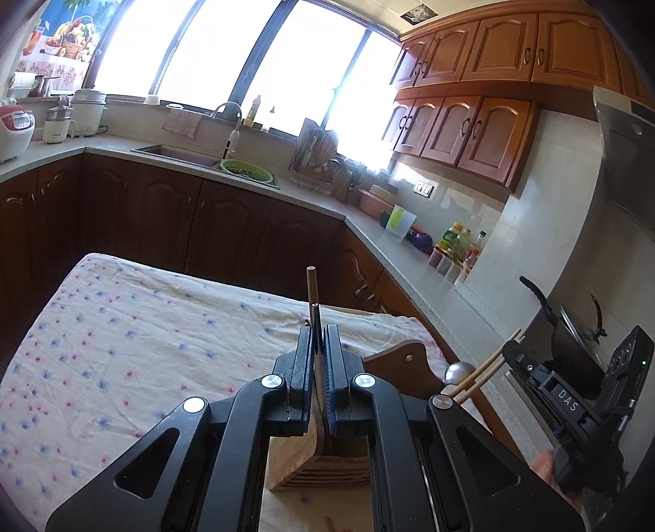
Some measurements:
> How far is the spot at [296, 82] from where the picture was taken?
57.2 inches
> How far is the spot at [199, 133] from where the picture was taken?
51.7 inches
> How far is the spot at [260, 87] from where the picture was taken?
55.8 inches
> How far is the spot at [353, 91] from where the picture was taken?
61.6 inches
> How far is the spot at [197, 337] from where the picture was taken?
12.7 inches
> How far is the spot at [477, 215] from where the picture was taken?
43.0 inches
